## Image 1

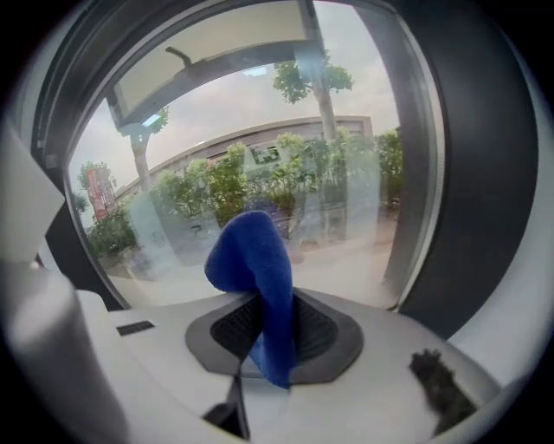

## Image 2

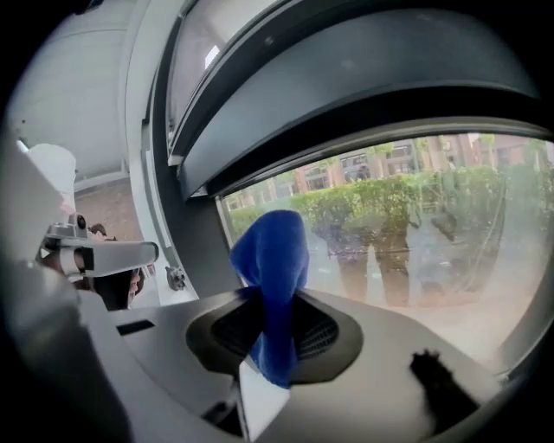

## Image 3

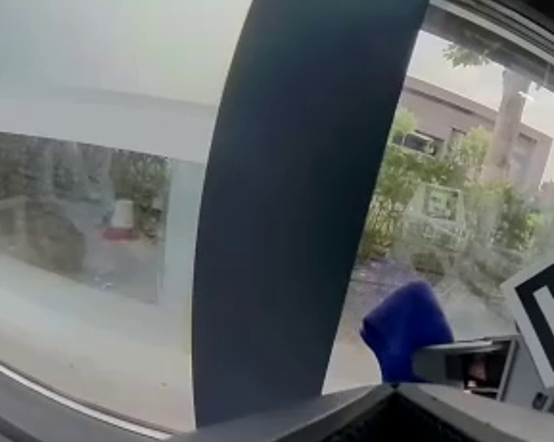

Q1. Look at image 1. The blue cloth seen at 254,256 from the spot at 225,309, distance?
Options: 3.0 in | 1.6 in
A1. 1.6 in

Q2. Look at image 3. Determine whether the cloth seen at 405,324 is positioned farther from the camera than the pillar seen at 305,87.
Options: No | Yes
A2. Yes

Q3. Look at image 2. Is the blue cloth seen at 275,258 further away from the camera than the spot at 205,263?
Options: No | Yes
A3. No

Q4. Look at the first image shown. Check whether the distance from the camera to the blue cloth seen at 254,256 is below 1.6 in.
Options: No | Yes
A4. No

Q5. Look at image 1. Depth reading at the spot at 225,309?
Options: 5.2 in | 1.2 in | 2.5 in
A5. 2.5 in

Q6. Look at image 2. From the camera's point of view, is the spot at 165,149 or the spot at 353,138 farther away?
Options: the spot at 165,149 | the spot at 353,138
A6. the spot at 165,149

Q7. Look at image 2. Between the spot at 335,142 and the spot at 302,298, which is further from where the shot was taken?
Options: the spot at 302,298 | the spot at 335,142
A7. the spot at 335,142

